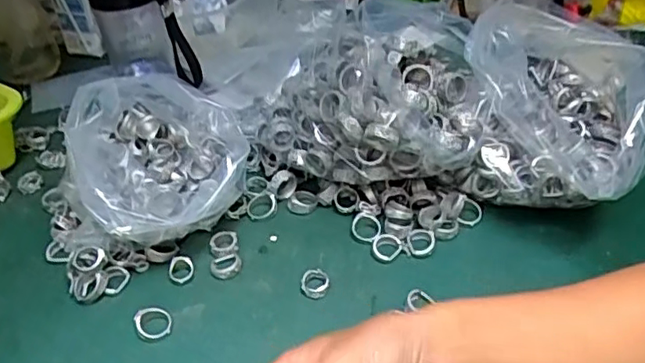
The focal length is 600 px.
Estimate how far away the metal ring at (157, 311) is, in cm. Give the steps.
Edges: (133, 321), (172, 321)
Actual size ≈ 2.9 cm
Apparent size = 172 − 133 = 39 px
Depth = focal length × actual size ÷ apparent size = 600 × 2.9 ÷ 39 = 44.6 cm
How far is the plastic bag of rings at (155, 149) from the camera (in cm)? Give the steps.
Edges: (66, 152), (249, 152)
Actual size ≈ 15.3 cm
Apparent size = 249 − 66 = 183 px
Depth = focal length × actual size ÷ apparent size = 600 × 15.3 ÷ 183 = 50.2 cm
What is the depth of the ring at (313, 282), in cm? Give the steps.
Edges: (315, 268), (315, 299)
Actual size ≈ 2.4 cm
Apparent size = 299 − 268 = 31 px
Depth = focal length × actual size ÷ apparent size = 600 × 2.4 ÷ 31 = 46.5 cm
